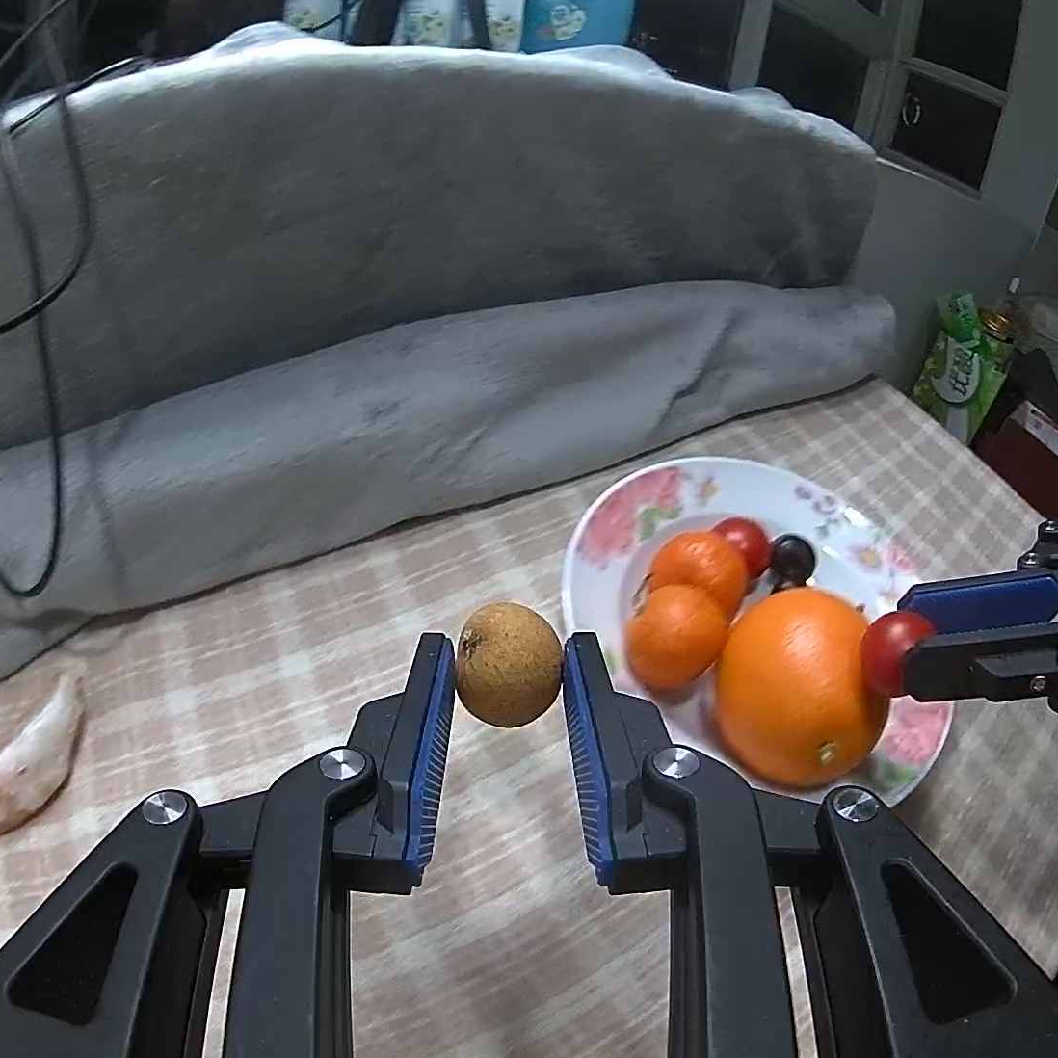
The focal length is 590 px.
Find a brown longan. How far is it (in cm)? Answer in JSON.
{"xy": [507, 665], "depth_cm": 11.9}
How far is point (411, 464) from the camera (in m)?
0.25
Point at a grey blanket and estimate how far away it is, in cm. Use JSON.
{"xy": [347, 322], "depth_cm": 25.0}
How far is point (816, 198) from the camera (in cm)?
34.9
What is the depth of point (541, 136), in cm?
23.4
